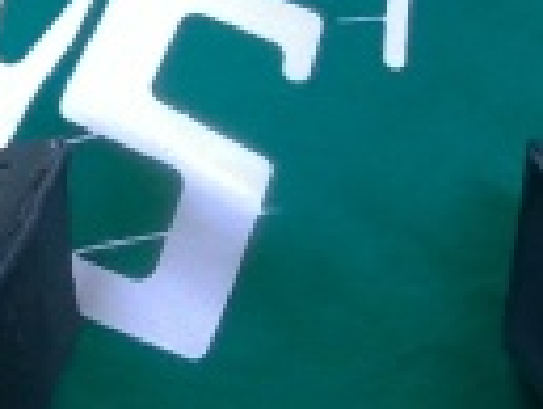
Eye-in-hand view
Distance from the spot at pixel (540, 103) to the spot at pixel (94, 61) in inches? -> 2.1 inches
What distance separates the spot at pixel (94, 61) from the camera in inches? -> 4.3 inches
Checking: how far is the spot at pixel (397, 381) from my camera right now in inches? -> 4.1 inches
What's the depth to the spot at pixel (18, 111) in inches? -> 4.1 inches
Distance of the spot at pixel (372, 238) from the lens in inches? -> 4.3 inches
So how far is the spot at pixel (305, 191) from the spot at pixel (372, 238) in inches? -> 0.4 inches
Estimate the distance between the camera and the spot at pixel (540, 103). I need it in inches. -> 4.1 inches
Compute the depth of the spot at pixel (199, 44) in camera coordinates. I need it in inches. -> 4.4 inches
